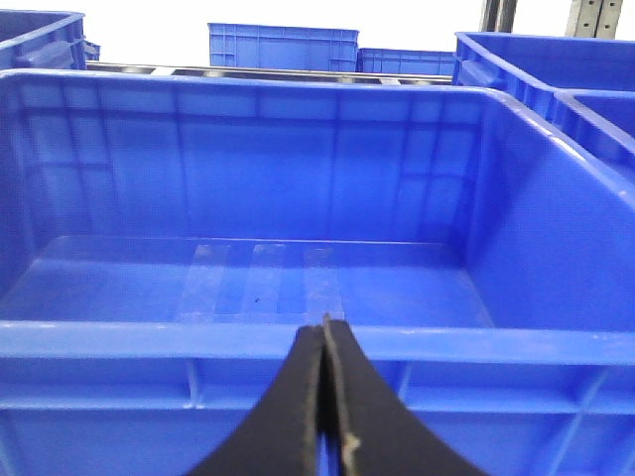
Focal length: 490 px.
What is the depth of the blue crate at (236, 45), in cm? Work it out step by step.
True size ≈ 42.5 cm
Edge pixels: (210, 44), (356, 51)
Size in the image = √((356 - 210)² + (51 - 44)²) = 146 px
Distance = focal length × true size / size in the image = 490 × 42.5 / 146 = 142.6 cm
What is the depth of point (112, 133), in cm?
43.2
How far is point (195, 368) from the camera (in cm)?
15.8
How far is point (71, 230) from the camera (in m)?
0.479
